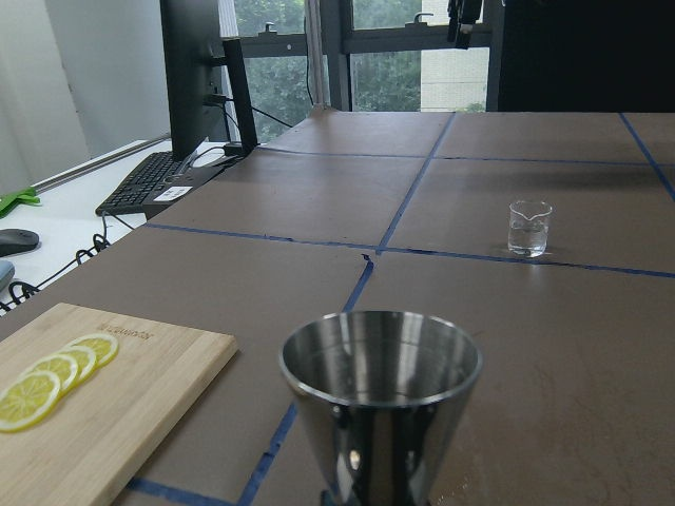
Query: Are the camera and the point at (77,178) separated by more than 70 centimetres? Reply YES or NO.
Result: YES.
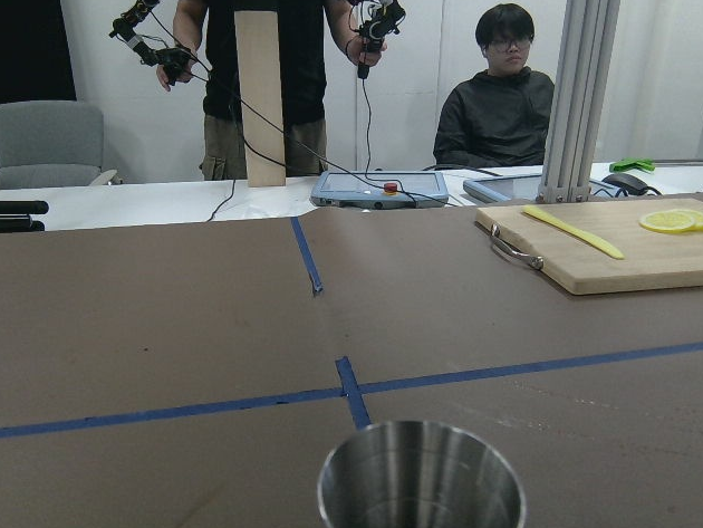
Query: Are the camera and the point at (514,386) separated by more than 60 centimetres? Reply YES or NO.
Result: NO.
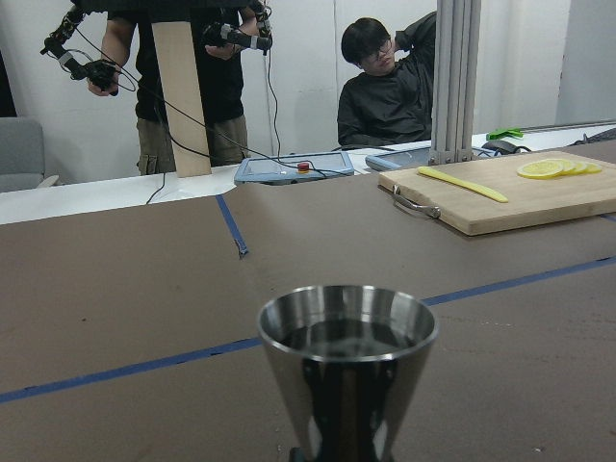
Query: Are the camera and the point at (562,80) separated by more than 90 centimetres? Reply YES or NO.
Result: YES.
